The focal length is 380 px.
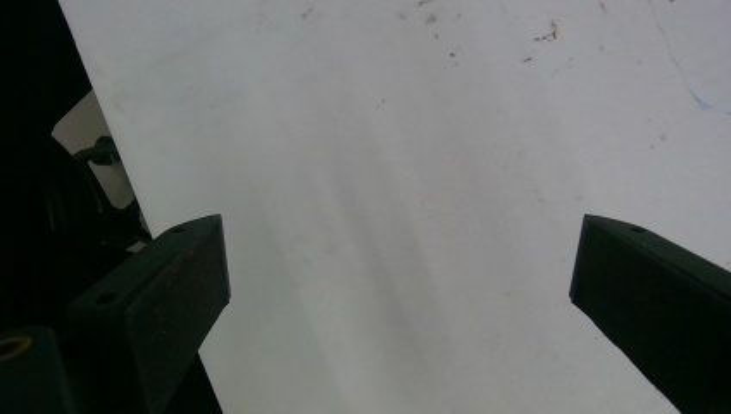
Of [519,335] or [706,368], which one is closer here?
[706,368]

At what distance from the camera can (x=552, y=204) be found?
0.204m

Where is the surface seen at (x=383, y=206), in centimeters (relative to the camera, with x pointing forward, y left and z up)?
(20.3, -1.0, 0.0)

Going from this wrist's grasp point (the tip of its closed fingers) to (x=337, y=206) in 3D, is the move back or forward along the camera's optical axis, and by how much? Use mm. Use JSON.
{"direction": "forward", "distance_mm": 90}

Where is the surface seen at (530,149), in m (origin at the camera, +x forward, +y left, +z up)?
(0.204, -0.090, 0.031)

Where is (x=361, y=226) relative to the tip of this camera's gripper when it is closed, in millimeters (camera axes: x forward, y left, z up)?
(90, 11, -4)

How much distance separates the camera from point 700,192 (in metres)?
0.205

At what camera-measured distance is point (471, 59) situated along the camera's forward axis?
0.670ft

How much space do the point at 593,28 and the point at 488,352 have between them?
0.187 metres

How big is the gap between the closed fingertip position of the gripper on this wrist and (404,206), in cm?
9.1

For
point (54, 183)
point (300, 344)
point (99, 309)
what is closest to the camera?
point (99, 309)

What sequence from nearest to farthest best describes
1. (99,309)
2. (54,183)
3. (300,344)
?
(99,309) → (300,344) → (54,183)

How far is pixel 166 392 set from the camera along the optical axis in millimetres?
68

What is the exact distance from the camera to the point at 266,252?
0.660 ft

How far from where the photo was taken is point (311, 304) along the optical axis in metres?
0.201

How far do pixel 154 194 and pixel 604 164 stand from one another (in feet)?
0.805

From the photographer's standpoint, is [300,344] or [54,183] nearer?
[300,344]

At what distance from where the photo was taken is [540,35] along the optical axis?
205 mm

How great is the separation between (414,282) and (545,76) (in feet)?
0.437

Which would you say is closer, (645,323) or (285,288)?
(645,323)

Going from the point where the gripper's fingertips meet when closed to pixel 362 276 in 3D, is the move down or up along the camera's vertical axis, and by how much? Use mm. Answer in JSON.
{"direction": "down", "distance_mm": 31}

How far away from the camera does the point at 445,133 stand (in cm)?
20.4

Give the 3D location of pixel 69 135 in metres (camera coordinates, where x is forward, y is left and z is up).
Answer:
(0.733, 0.582, 0.140)

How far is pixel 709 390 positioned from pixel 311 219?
166mm

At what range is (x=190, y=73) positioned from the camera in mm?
203

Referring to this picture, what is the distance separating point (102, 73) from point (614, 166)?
284mm

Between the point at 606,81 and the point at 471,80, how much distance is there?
75mm
